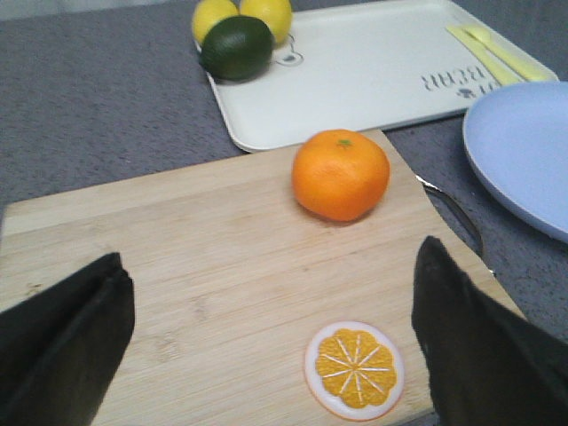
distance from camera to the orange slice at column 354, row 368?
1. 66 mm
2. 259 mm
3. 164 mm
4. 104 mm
2.
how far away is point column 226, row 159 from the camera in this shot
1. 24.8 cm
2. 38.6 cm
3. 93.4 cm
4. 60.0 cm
2.
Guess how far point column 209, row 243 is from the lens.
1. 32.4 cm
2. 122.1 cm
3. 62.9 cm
1.
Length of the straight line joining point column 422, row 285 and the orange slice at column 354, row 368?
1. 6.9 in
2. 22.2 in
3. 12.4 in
1.
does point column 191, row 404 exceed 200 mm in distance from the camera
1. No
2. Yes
2.
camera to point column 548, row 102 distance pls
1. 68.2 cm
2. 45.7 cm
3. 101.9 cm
2.
